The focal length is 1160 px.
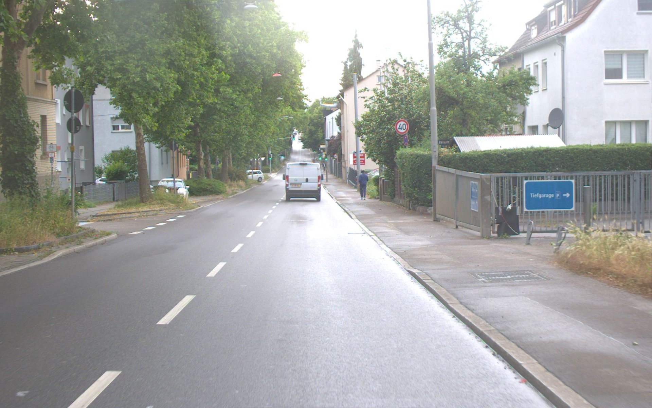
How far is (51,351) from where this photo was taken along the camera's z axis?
10.5m

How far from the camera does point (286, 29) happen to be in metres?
76.6

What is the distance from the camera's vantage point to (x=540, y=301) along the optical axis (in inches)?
548

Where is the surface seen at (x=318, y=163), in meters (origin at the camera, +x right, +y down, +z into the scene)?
(-0.33, -2.06, 66.14)

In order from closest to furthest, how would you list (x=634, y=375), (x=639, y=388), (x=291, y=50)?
(x=639, y=388) → (x=634, y=375) → (x=291, y=50)

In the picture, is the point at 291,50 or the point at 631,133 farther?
the point at 291,50

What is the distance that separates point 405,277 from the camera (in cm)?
1846

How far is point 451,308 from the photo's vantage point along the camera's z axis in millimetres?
14196

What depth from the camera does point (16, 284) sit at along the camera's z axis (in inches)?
666

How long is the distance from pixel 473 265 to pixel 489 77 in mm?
27822

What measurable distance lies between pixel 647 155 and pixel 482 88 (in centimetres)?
765

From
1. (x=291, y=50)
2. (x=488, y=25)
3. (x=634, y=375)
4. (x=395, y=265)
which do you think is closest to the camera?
(x=634, y=375)

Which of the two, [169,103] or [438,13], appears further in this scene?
[169,103]

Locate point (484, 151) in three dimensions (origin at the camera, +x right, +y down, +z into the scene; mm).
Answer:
(5727, -1720, 41482)

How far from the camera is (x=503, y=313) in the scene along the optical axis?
41.7 feet

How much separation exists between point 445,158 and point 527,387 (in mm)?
32944

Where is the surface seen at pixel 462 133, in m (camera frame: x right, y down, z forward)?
(5.50, -2.62, 46.08)

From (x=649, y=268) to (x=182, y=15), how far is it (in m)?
34.4

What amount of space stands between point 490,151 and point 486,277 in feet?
79.9

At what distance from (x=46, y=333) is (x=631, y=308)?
6.36m

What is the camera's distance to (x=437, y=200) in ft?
139

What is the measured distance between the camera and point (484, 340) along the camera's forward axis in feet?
37.0
